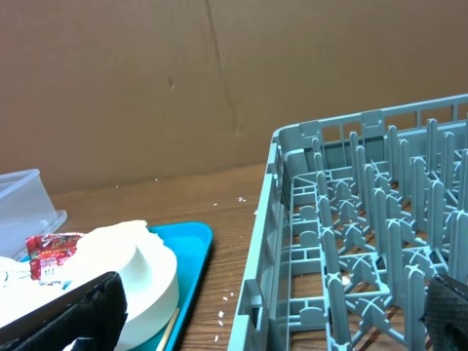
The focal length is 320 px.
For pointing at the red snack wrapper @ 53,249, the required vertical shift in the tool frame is down.
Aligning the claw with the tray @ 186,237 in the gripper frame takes 0.129 meters to the left and 0.202 meters down.
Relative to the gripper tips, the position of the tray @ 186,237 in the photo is higher.
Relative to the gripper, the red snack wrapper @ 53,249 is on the left.
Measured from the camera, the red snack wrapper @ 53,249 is 0.420 meters away.
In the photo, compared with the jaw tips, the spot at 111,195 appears higher.
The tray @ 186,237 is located 0.388 meters from the end effector's fingertips.
